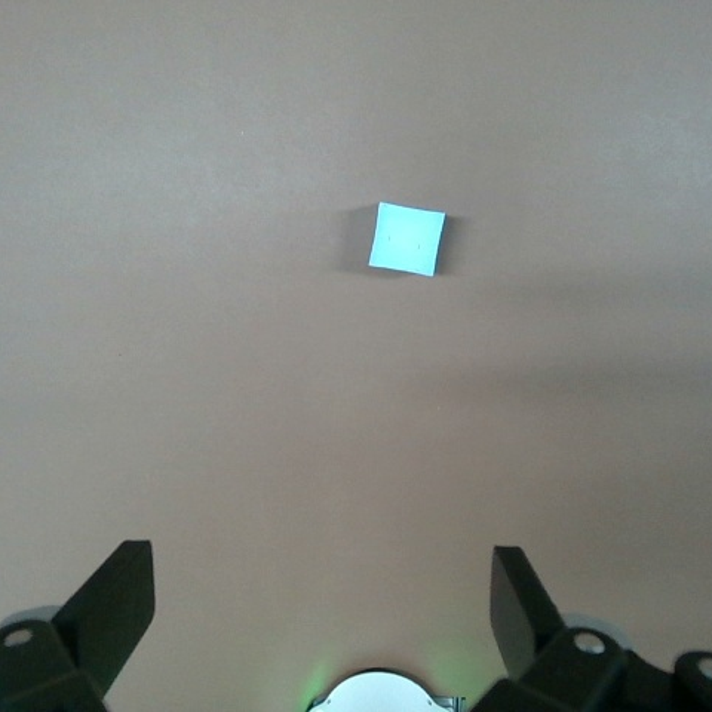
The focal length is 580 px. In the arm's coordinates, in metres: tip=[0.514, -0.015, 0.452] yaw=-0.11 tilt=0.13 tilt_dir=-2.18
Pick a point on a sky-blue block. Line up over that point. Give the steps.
Sky-blue block: at (408, 230)
Spot straight below the gripper: (375, 335)
Gap right in the picture ~ 0.035 m
Gap up in the picture ~ 0.106 m
Picture right, in the arm's axes = (cos(yaw), sin(yaw)) = (cos(-0.11), sin(-0.11)) = (0.994, -0.110)
Picture up, in the arm's axes = (-sin(yaw), cos(yaw)) = (0.110, 0.994)
Move = gap right * picture right + gap up * picture up = 0.035 * (0.994, -0.110) + 0.106 * (0.110, 0.994) = (0.046, 0.102) m
Goal = tip + move = (0.514, -0.015) + (0.046, 0.102) = (0.560, 0.087) m
Distance to move = sqrt(0.046**2 + 0.102**2) = 0.112 m
Lined up already (within 0.02 m)? 0.112 >= 0.02, so no
